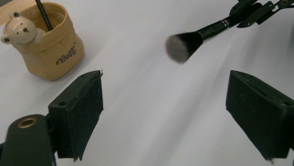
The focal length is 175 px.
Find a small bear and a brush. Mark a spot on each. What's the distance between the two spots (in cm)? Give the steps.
Small bear: at (21, 30), depth ≈ 17.9 cm
Brush: at (200, 36), depth ≈ 14.9 cm
Gap in the image plane ≈ 17.7 cm
Depth gap = 17.9 − 14.9 = 3.0 cm
Distance = √(gap in the image plane² + depth gap²) = √(17.7² + 3.0²) = 18.0 cm
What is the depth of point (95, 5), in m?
0.36
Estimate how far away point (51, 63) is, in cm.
22.9
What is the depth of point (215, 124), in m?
0.22
